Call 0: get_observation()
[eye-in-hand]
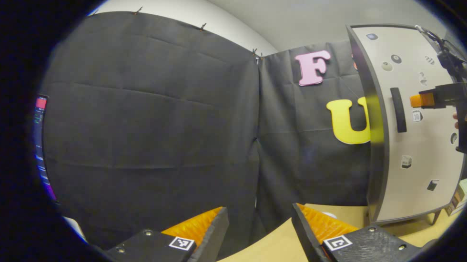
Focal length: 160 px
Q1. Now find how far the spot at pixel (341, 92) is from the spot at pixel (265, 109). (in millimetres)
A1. 484 mm

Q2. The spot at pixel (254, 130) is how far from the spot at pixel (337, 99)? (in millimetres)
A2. 568 mm

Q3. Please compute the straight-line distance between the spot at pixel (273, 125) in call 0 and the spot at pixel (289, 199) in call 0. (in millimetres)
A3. 515 mm

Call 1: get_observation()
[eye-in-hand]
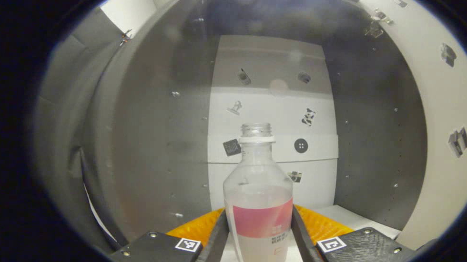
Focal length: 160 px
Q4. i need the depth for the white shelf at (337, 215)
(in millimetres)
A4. 100 mm

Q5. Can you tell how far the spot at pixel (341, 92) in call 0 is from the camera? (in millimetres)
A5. 607 mm

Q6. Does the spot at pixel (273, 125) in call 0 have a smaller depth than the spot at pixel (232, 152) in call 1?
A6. Nope

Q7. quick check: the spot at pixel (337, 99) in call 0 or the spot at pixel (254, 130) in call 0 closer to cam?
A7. The spot at pixel (337, 99) in call 0

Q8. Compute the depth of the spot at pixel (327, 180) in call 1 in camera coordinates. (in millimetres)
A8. 135 mm

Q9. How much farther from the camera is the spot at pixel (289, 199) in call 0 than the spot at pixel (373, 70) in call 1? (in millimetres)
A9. 667 mm

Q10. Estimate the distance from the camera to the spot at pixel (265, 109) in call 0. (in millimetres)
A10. 952 mm

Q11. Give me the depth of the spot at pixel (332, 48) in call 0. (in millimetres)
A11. 634 mm

